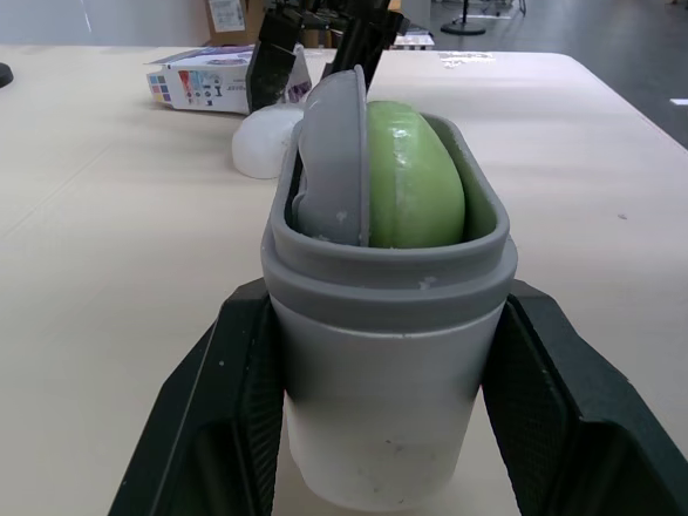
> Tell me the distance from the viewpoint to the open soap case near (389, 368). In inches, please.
~2.6 inches
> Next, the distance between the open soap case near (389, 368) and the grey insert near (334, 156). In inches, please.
~1.3 inches
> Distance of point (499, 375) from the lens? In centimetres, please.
~8.1 centimetres
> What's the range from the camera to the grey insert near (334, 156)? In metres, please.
~0.070 metres
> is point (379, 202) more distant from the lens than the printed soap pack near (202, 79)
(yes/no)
no
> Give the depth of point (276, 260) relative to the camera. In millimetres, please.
~70 millimetres
